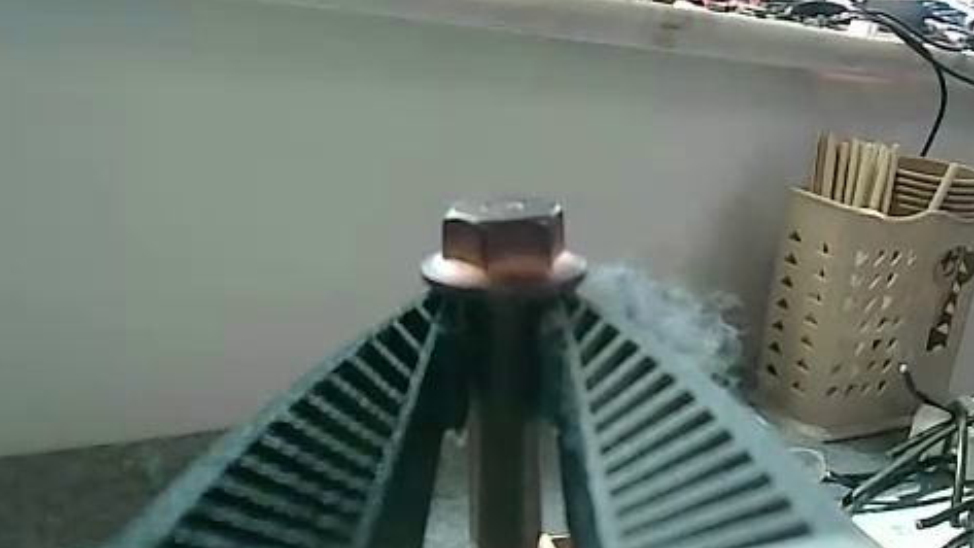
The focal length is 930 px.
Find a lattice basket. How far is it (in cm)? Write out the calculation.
Position in the image: (872, 297)
Edge pixels: (845, 436), (889, 216)
Span in pixels = √((889 - 845)² + (436 - 216)²) = 224 px
Physical span ≈ 15.5 cm
Distance = focal length · physical span / span in pixels = 930 · 15.5 / 224 = 64.4 cm
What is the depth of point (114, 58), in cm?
43.8
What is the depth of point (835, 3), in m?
0.746
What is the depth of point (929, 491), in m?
0.572
